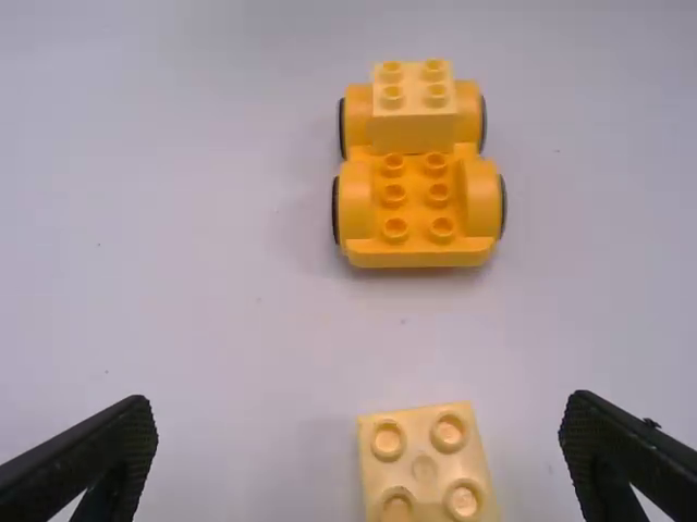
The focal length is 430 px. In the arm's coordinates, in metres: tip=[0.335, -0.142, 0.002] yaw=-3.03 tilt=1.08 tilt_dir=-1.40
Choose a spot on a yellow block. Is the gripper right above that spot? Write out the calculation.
Yellow block: at (425, 472)
Spot straight below the gripper: (367, 437)
Gap right in the image ~ 0.013 m
Gap up in the image ~ -0.009 m
Image right, in the arm's axes = (cos(yaw), sin(yaw)) = (cos(-3.03), sin(-3.03)) = (-0.994, -0.111)
Image up, in the arm's axes = (-sin(yaw), cos(yaw)) = (0.111, -0.994)
Move = gap right * image right + gap up * image up = 0.013 * (-0.994, -0.111) + (-0.009) * (0.111, -0.994) = (-0.014, 0.008) m
Goal = tip + move = (0.335, -0.142) + (-0.014, 0.008) = (0.321, -0.134) m
Length of the move = sqrt((-0.014)**2 + 0.008**2) = 0.016 m
Lined up (within 0.02 m)? 0.016 < 0.02, so yes
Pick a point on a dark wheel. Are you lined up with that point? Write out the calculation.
Dark wheel: at (342, 146)
Spot straight below the gripper: (367, 437)
Gap right in the image ~ -0.009 m
Gap up in the image ~ 0.123 m
Image right, in the arm's axes = (cos(yaw), sin(yaw)) = (cos(-3.03), sin(-3.03)) = (-0.994, -0.111)
Image up, in the arm's axes = (-sin(yaw), cos(yaw)) = (0.111, -0.994)
Move = gap right * image right + gap up * image up = -0.009 * (-0.994, -0.111) + 0.123 * (0.111, -0.994) = (0.023, -0.121) m
Goal = tip + move = (0.335, -0.142) + (0.023, -0.121) = (0.358, -0.263) m
Length of the move = sqrt(0.023**2 + (-0.121)**2) = 0.123 m
Lined up (within 0.02 m)? 0.123 >= 0.02, so no
